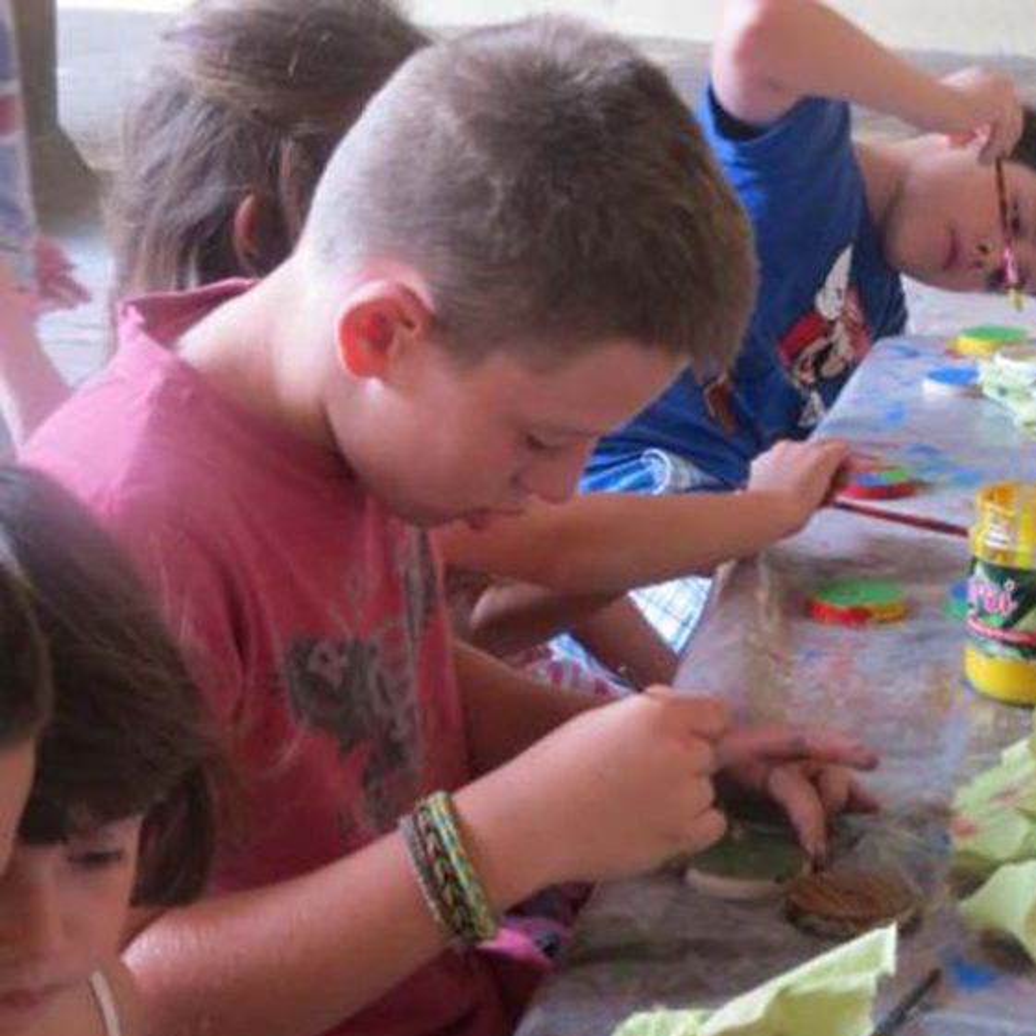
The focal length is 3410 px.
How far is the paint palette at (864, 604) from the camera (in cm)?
210.0
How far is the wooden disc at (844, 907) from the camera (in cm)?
167.4
